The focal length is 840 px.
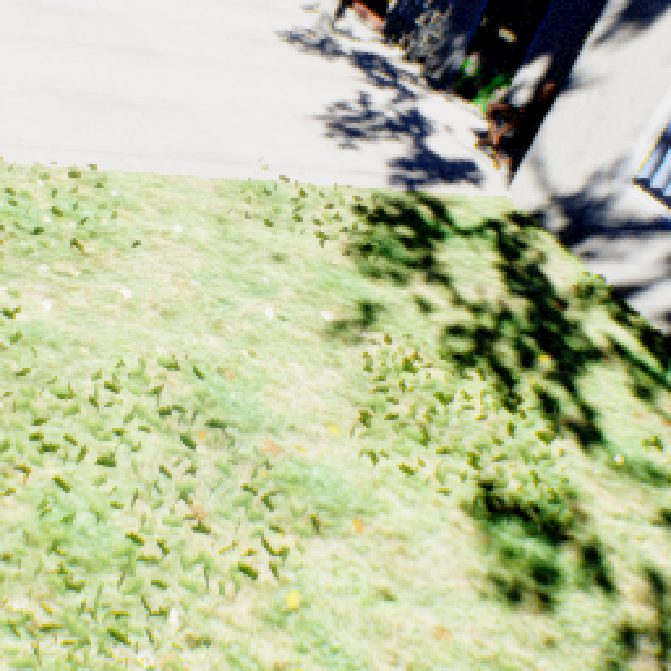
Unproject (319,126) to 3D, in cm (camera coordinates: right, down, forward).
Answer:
(-21, -239, 932)

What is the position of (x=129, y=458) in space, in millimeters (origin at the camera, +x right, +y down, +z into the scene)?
(-1160, 660, 4592)

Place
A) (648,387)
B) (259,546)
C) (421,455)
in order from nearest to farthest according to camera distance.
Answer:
(259,546), (421,455), (648,387)

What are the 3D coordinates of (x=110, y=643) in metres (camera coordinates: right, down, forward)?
(-1.02, 1.34, 3.76)

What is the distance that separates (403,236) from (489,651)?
4.18 m

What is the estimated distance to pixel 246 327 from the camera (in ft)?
19.4

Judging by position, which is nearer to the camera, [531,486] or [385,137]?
[531,486]

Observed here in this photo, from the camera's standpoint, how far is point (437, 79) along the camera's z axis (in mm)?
12297

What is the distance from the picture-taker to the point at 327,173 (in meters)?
8.39

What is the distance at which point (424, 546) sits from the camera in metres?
4.95

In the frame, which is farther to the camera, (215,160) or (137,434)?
(215,160)

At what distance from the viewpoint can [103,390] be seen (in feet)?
16.1

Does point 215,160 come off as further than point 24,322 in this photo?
Yes

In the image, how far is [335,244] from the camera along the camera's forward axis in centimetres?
733

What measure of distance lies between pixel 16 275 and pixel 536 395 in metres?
3.88

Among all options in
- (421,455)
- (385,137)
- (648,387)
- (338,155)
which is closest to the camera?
(421,455)

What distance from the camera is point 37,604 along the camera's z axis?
374 centimetres

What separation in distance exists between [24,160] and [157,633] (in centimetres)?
423

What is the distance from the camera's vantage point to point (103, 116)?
7.66 meters

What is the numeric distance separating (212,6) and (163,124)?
4526 mm

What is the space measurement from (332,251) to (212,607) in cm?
374

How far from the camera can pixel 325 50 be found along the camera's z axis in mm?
11655

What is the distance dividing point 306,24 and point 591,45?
17.0ft
